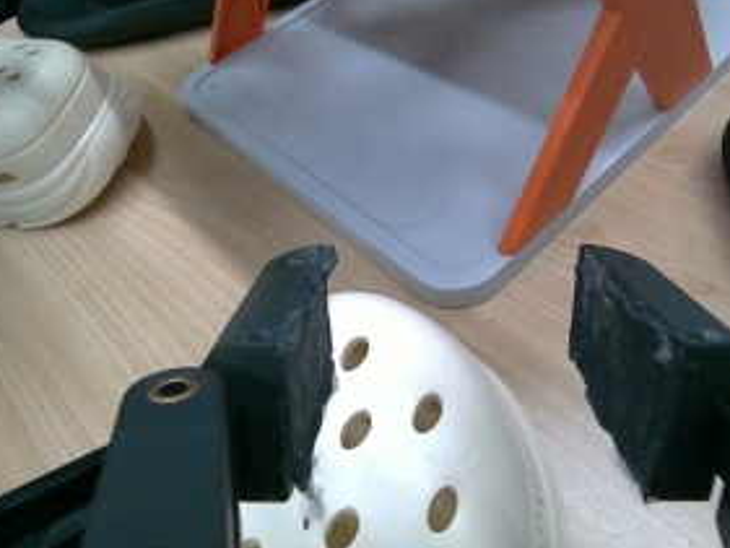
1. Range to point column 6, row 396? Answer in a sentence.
The depth of point column 6, row 396 is 0.251 m.
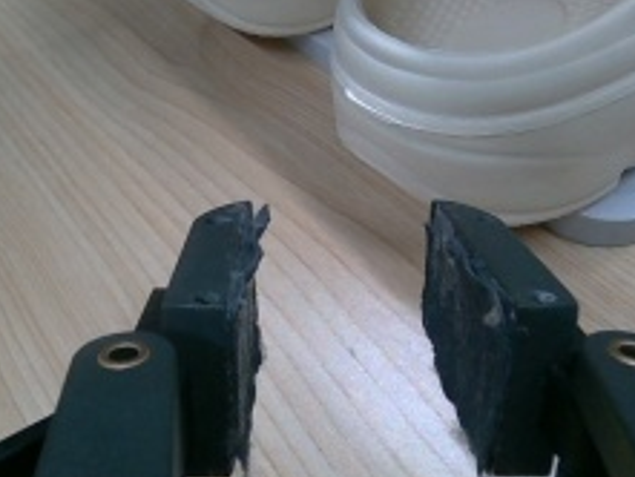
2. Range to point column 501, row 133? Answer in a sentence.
The depth of point column 501, row 133 is 0.146 m.
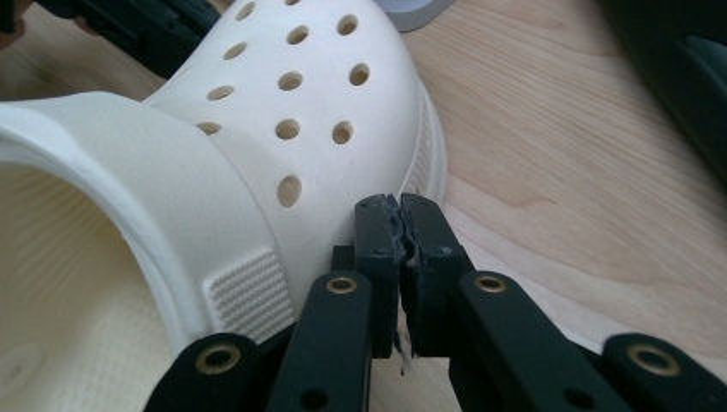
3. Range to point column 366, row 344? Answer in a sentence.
The depth of point column 366, row 344 is 0.057 m.
